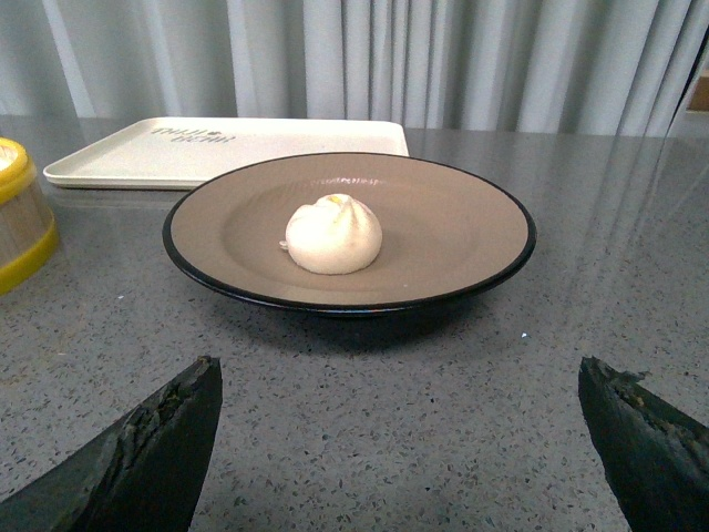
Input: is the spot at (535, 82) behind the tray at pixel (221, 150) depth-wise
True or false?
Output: true
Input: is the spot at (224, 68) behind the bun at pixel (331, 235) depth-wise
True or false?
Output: true
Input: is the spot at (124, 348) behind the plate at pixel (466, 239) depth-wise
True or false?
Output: false
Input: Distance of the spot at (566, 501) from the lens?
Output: approx. 168 millimetres
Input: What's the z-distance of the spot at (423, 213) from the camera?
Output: approx. 330 millimetres
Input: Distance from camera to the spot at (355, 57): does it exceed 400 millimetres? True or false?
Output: true
